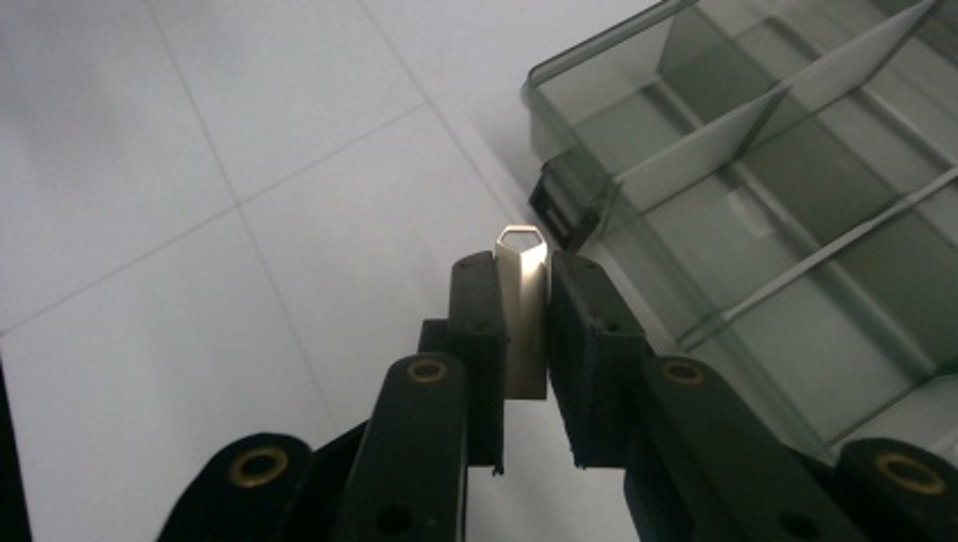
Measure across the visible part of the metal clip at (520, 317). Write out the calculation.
Real span ≈ 3.3 cm
Endpoints: (520, 226), (520, 398)
Span in pixels = 398 − 226 = 172 px
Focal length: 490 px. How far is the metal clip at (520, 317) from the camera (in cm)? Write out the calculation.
Depth = focal length × real span / span in pixels = 490 × 3.3 / 172 = 9.4 cm
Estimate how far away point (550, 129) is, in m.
0.158
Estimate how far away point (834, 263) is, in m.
0.168
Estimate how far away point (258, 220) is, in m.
0.201
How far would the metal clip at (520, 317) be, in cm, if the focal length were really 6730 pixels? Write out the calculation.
Depth = focal length × real span / span in pixels = 6730 × 3.3 / 172 = 129.1 cm
